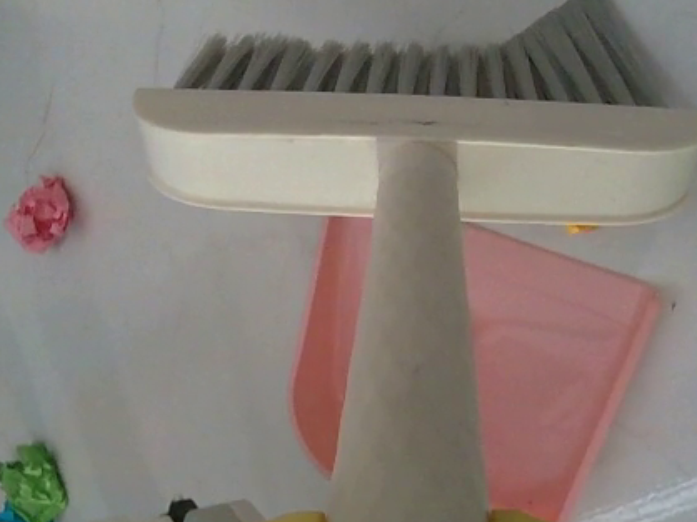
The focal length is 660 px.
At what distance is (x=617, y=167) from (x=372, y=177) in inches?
2.43

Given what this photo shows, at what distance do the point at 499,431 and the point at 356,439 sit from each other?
19.4 cm

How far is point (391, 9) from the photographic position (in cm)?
27.0

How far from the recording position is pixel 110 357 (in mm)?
446

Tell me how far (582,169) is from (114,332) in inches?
13.90

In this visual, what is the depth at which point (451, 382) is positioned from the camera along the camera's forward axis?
3.91 inches

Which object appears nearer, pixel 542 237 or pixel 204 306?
pixel 542 237

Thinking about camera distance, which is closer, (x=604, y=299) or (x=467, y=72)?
(x=467, y=72)

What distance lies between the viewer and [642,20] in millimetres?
213

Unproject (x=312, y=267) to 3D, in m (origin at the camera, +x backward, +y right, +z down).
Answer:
(-0.320, -0.017, 0.004)

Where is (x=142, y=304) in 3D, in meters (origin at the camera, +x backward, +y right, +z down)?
(-0.412, -0.126, 0.027)

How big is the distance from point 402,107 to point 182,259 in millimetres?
236

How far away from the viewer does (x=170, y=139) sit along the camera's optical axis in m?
0.17

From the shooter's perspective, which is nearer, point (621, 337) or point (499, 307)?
point (621, 337)

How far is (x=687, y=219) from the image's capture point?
8.42 inches

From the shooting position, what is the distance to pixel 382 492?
3.24 inches

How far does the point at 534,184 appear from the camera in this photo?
0.549 feet

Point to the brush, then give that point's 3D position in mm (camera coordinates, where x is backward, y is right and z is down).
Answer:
(424,164), at (-156, 18, -23)
